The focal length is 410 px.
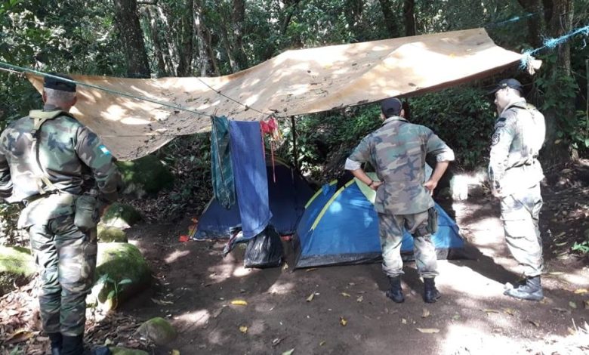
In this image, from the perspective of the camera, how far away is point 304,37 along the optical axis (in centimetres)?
892

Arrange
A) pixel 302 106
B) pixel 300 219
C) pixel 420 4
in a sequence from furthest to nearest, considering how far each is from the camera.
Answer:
pixel 420 4, pixel 300 219, pixel 302 106

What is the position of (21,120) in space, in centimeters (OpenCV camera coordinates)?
(-170, -36, 254)

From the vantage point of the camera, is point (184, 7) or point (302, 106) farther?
point (184, 7)

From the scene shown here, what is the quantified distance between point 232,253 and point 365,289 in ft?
5.56

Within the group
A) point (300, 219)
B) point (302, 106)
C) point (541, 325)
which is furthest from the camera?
point (300, 219)

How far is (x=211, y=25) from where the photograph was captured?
9.23m

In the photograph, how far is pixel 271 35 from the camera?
9586 mm

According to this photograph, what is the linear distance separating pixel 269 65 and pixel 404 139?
264 centimetres

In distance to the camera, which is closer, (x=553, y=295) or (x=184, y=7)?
(x=553, y=295)

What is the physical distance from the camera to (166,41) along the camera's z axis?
1276 cm

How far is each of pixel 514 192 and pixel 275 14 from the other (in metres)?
9.44

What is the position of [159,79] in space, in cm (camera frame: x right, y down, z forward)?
(-173, -125, 521)

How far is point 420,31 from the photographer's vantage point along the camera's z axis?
9.92 metres

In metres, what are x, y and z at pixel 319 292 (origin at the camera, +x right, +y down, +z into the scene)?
(0.22, 1.01, 3.57)

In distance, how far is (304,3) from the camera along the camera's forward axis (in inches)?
358

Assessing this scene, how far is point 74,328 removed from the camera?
245 cm

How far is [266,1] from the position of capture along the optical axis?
1146 cm

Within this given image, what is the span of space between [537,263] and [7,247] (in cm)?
436

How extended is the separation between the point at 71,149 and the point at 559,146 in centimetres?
556

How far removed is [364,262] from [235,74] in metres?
3.03

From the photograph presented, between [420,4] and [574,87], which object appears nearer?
[574,87]

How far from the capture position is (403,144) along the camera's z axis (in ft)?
9.94
